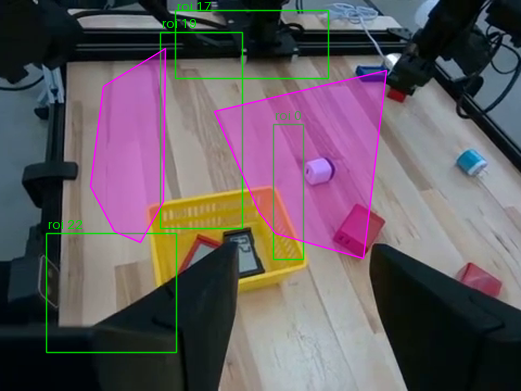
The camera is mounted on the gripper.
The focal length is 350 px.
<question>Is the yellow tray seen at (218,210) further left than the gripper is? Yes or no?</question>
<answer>yes</answer>
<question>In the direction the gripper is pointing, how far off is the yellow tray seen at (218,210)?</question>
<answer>Approximately 11.5 in.</answer>
